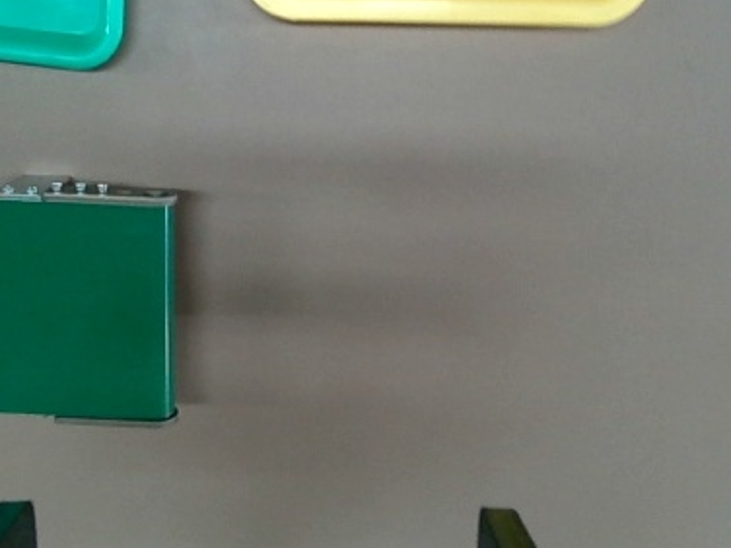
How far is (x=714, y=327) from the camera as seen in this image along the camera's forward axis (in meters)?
0.587

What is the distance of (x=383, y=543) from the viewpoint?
2.066 feet

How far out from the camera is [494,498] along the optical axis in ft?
2.042

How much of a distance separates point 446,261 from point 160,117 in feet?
0.749

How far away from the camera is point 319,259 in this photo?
1.804ft

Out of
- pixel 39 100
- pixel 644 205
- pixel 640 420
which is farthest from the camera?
pixel 640 420

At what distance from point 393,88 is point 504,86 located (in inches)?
2.99

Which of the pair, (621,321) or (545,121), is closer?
(545,121)

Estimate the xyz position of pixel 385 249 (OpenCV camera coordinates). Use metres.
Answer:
(0.014, -0.018, 0.551)

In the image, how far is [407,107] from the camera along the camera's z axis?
52.0 centimetres

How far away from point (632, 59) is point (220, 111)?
28.4 centimetres

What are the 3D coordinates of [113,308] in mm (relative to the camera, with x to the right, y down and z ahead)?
(-164, 22, 480)

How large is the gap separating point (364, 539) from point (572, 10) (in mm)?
434

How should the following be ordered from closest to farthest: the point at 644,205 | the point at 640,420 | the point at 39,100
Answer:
the point at 39,100
the point at 644,205
the point at 640,420

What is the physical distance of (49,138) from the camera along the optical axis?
509 millimetres

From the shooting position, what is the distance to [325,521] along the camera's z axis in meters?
0.620

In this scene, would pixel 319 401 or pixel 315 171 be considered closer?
pixel 315 171

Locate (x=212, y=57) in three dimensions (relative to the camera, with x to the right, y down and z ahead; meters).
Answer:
(-0.104, -0.147, 0.500)

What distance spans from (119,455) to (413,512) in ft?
0.791

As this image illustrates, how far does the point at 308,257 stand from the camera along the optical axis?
0.549 metres

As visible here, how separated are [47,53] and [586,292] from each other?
0.414 meters

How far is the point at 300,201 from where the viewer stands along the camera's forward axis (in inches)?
21.07
